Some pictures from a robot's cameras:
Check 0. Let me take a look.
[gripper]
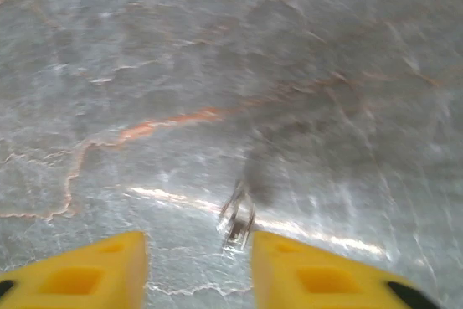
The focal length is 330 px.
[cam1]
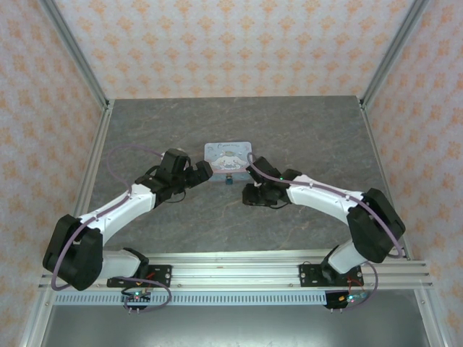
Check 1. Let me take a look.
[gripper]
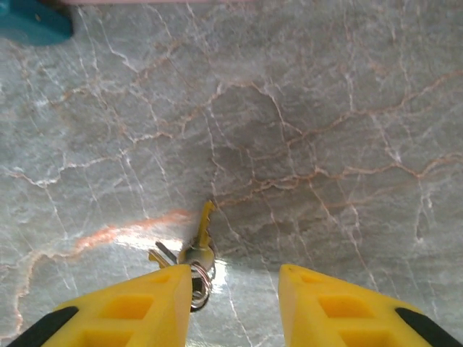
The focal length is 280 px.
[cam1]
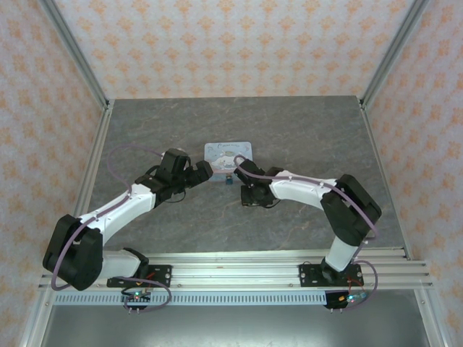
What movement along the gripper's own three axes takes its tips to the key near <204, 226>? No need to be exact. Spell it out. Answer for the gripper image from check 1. One centimetre to the left / one centimetre up / two centimetres forward
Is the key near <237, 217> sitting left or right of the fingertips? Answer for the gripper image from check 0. Right
